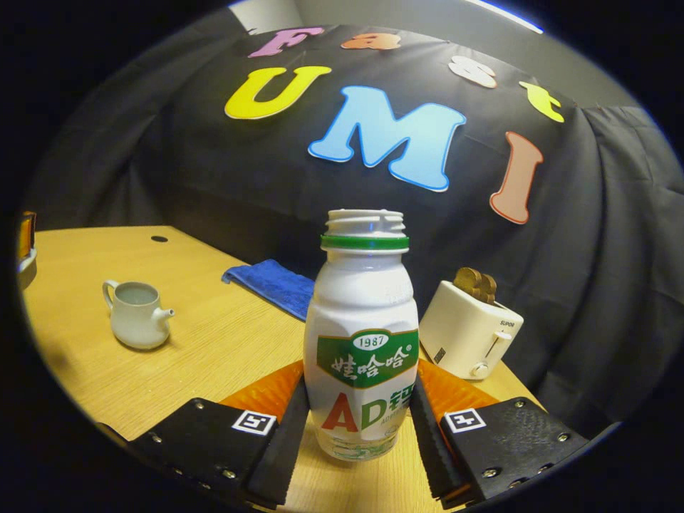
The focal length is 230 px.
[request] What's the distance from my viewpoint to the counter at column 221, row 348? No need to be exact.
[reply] 256 millimetres
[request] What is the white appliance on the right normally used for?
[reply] Toasting bread
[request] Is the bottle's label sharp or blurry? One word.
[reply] Sharp
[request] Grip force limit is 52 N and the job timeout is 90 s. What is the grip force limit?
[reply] 52 N
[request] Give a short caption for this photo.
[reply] Gripper holding a white bottle
